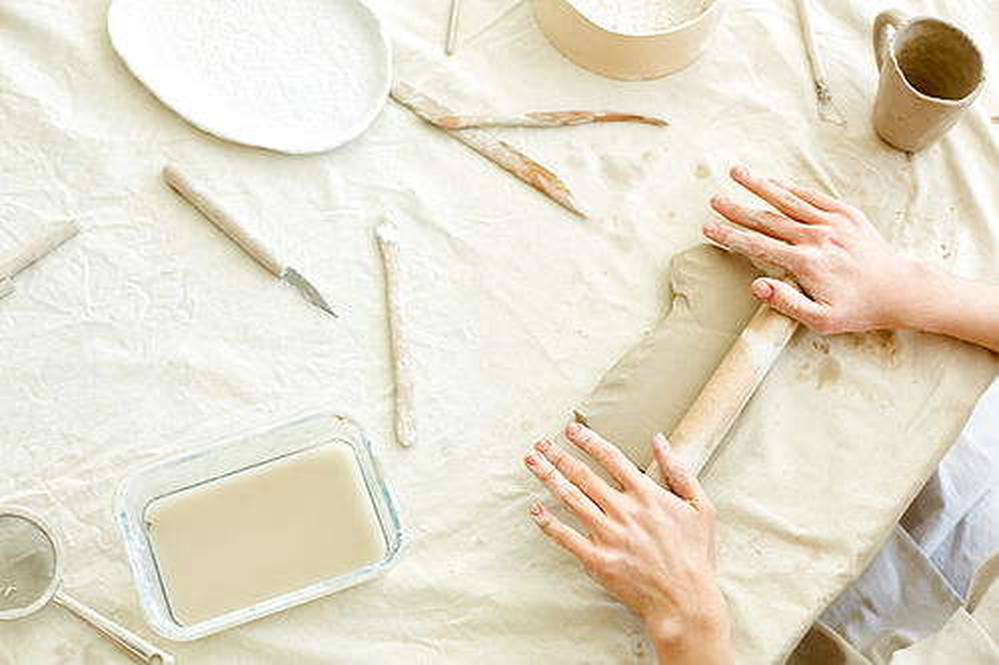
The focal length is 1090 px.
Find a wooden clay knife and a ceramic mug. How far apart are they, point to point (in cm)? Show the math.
Wooden clay knife: at (240, 234), depth ≈ 83.3 cm
Ceramic mug: at (922, 78), depth ≈ 87.4 cm
Offset across the image ≈ 55.3 cm
Depth offset = 87.4 - 83.3 = 4.1 cm
Straight-line distance = √(offset across the image² + depth offset²) = √(55.3² + 4.1²) = 55.5 cm
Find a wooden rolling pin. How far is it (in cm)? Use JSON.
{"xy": [728, 390], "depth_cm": 77.2}
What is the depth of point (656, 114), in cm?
90.4
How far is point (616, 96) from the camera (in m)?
0.91
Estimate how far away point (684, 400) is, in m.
0.79
